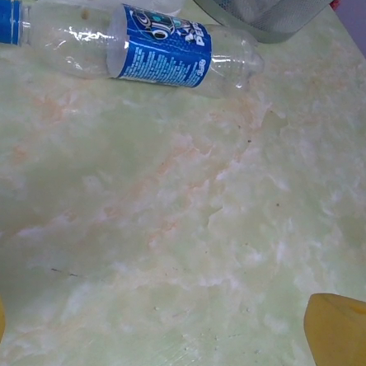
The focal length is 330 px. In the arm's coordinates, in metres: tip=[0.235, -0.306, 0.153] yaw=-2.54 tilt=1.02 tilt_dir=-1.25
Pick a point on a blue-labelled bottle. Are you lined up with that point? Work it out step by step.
Blue-labelled bottle: at (134, 49)
Where the gripper would land if lowered vertically: (67, 317)
Gap right in the picture ~ 0.016 m
Gap up in the picture ~ 0.191 m
Picture right, in the arm's axes = (cos(yaw), sin(yaw)) = (cos(-2.54), sin(-2.54)) = (-0.824, -0.566)
Picture up, in the arm's axes = (-sin(yaw), cos(yaw)) = (0.566, -0.824)
Move = gap right * picture right + gap up * picture up = 0.016 * (-0.824, -0.566) + 0.191 * (0.566, -0.824) = (0.095, -0.166) m
New position = tip + move = (0.235, -0.306) + (0.095, -0.166) = (0.330, -0.472) m
Length of the move = sqrt(0.095**2 + (-0.166)**2) = 0.191 m
Lined up (within 0.02 m)? 0.191 >= 0.02, so no
